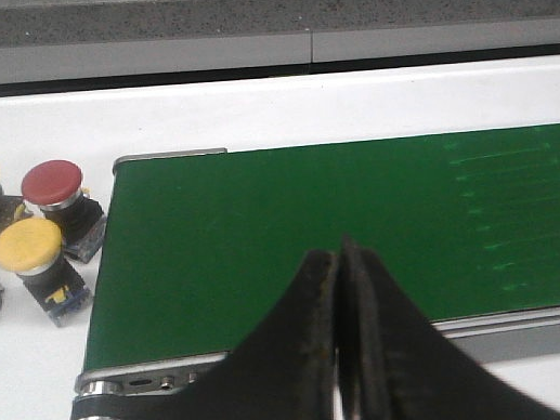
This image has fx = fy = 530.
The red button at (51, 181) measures 1.5 inches across.
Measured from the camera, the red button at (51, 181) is 14.1 inches away.
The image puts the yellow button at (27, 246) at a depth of 12.7 inches.
